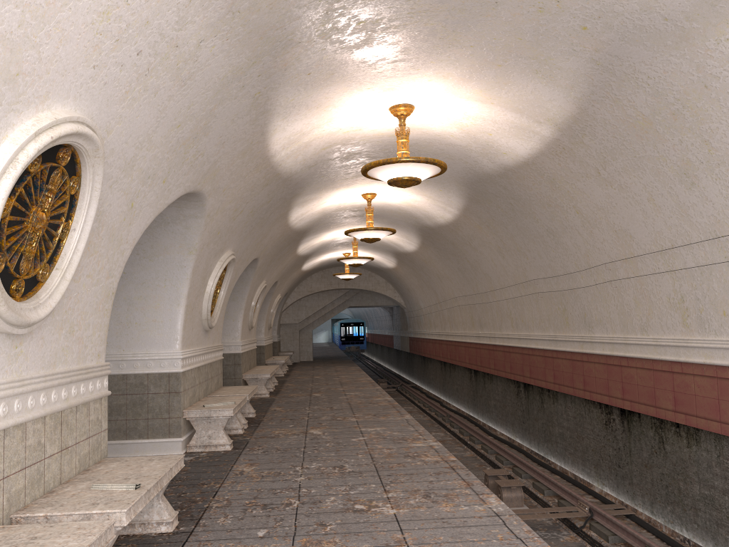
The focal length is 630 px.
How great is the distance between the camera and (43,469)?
149 inches

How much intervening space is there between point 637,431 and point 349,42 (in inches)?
235

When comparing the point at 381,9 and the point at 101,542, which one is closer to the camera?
the point at 101,542

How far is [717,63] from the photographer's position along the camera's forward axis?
15.2 ft

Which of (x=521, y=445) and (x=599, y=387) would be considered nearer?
(x=599, y=387)

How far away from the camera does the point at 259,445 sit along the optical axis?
7963 millimetres

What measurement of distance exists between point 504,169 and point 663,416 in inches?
147

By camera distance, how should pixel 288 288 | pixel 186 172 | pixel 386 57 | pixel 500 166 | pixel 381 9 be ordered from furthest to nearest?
pixel 288 288, pixel 500 166, pixel 386 57, pixel 186 172, pixel 381 9

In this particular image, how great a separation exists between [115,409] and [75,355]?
352 centimetres

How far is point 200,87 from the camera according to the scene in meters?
4.63

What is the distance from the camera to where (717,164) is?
5426mm

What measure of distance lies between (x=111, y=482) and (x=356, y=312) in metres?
52.4

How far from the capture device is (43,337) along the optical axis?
12.5 feet

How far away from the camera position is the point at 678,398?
6927mm

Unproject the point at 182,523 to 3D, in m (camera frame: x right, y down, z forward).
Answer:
(-1.39, 1.90, 4.82)

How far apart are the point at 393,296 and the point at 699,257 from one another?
20472 mm

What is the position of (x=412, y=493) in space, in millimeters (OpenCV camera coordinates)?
(417, 1905, 5475)

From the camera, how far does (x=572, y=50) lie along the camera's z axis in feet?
17.9

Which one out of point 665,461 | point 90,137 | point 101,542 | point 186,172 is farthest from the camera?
point 665,461

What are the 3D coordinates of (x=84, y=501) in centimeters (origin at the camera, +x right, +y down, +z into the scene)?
(-160, 130, 361)

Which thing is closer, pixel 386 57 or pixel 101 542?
pixel 101 542

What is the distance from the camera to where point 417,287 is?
21746mm

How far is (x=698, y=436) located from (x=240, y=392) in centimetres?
617
